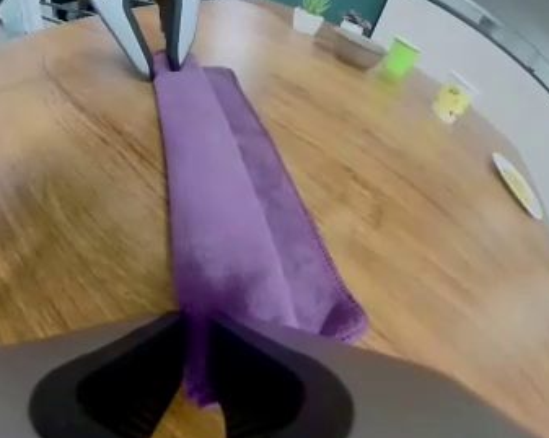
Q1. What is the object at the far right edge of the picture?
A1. It is a white plate with something yellowish on it.

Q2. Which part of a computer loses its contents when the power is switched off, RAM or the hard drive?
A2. RAM

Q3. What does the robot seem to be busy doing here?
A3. Folding a purple cloth

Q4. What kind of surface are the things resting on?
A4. A wooden tabletop

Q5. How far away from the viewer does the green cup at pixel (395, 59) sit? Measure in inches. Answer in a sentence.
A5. It's about 19.0 inches away.

